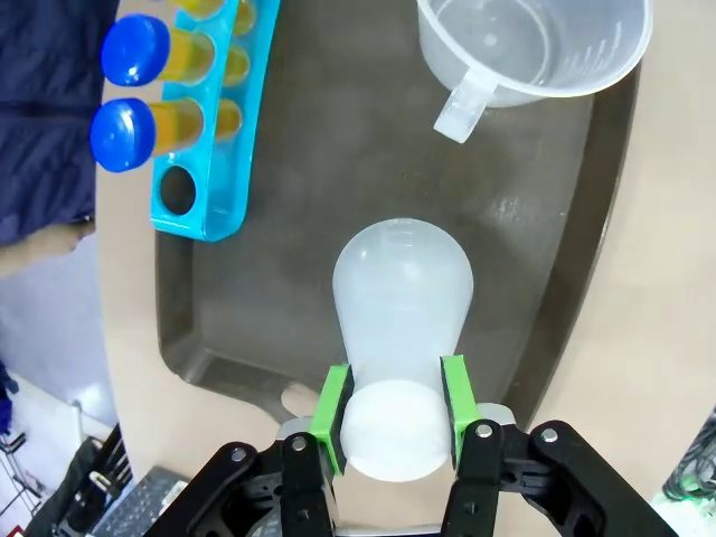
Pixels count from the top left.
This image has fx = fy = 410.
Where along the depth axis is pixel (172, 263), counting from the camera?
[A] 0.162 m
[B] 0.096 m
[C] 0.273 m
[C] 0.273 m
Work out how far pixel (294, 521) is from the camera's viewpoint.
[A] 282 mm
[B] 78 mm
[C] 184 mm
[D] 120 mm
[B] 78 mm
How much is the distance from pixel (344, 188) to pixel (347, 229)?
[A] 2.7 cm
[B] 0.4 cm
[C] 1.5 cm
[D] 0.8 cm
[A] 2.7 cm
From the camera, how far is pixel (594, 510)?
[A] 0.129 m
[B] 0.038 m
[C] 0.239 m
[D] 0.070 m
[D] 0.070 m
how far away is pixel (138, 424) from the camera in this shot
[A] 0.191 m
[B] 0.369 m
[B] 0.369 m
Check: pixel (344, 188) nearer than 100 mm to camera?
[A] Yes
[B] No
[B] No
